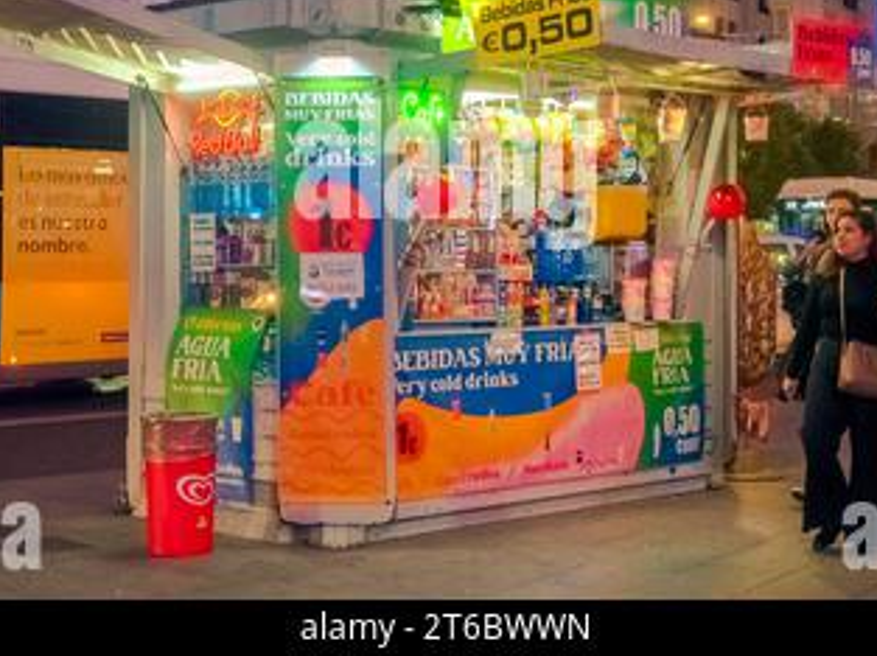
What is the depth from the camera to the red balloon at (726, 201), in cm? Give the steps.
Opposite edges: (707, 201), (745, 201)
Actual size across the line of sight ~ 24.6 cm
Apparent size = 745 - 707 = 38 px
Focal length ~ 1720 px
Depth = focal length * actual size / apparent size = 1720 * 24.6 / 38 = 1113.5 cm
